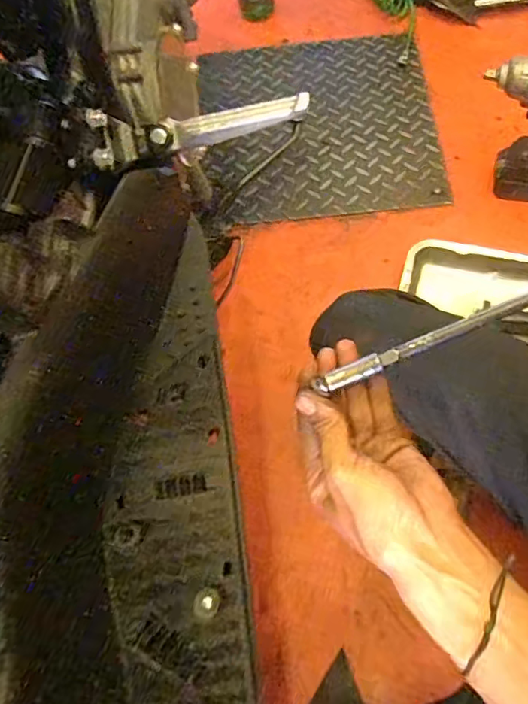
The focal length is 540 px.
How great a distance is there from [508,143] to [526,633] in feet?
2.717

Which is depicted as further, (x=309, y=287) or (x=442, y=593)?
(x=309, y=287)

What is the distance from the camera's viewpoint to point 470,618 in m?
0.309

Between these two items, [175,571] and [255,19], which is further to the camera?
[255,19]

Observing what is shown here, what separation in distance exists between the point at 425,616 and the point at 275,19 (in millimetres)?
1308

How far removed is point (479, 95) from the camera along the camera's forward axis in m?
0.918

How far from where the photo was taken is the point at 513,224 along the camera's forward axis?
0.833m

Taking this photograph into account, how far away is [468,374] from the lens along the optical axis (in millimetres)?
501

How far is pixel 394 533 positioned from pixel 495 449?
205mm

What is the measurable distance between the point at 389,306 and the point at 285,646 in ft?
1.259

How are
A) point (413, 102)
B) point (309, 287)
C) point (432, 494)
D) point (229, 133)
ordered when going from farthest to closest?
point (413, 102) > point (309, 287) > point (229, 133) > point (432, 494)

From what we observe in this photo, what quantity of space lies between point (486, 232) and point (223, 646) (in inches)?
26.41

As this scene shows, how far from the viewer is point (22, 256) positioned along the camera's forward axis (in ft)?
1.644

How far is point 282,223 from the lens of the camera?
0.917m

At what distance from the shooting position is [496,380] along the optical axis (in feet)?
1.610

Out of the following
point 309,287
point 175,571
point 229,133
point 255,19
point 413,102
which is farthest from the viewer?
point 255,19

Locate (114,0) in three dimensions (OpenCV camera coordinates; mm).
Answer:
(-163, -390, 566)

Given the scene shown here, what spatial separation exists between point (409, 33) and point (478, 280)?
0.632 metres

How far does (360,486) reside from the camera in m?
0.328

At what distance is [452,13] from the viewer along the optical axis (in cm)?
101.8

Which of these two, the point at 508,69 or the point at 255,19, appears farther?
the point at 255,19

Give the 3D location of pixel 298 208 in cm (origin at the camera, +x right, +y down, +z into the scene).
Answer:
(6.4, -25.6, 92.0)

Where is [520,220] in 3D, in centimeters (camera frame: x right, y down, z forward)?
(43.7, -22.4, 83.5)
